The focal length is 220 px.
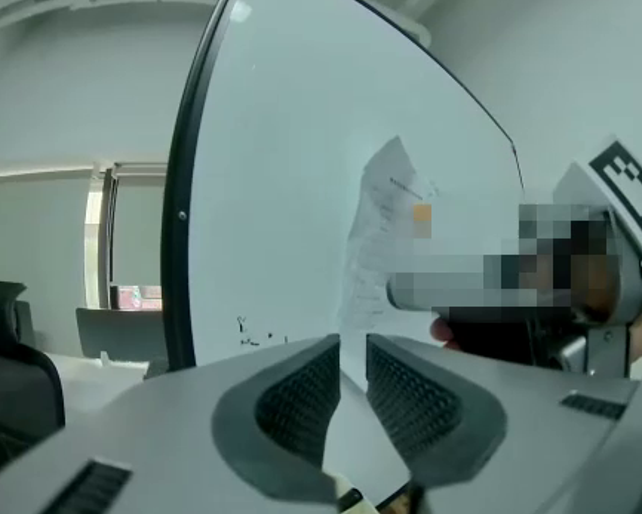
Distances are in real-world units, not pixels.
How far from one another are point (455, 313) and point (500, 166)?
74.0cm

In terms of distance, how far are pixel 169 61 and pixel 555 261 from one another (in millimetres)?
1774

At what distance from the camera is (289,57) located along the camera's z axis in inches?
7.69

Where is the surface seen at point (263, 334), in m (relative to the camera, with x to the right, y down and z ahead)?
(-0.049, 0.065, 0.187)

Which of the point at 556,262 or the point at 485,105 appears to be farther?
the point at 485,105

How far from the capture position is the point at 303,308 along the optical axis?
8.09 inches

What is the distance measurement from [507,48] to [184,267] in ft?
6.123

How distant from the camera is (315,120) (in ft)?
0.700

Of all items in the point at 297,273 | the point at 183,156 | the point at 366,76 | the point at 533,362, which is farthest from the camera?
the point at 366,76

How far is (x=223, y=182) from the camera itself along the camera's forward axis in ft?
0.561

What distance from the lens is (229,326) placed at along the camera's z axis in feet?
0.570

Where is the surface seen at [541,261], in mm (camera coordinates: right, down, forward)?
(110, 6, 82)

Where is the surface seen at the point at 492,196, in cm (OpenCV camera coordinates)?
(45.5, -15.1, 47.5)

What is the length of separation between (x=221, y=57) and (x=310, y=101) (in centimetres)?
10.4

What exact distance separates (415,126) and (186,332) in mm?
403

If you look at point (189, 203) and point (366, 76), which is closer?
point (189, 203)

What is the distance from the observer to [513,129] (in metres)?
0.855

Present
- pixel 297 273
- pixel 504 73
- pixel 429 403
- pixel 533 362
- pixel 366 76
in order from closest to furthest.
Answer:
pixel 429 403 → pixel 533 362 → pixel 297 273 → pixel 366 76 → pixel 504 73

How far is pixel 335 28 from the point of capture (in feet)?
0.748

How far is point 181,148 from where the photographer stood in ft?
0.498

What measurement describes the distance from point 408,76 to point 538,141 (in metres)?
1.105

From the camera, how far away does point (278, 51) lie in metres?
0.188

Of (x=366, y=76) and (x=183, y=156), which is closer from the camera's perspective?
(x=183, y=156)
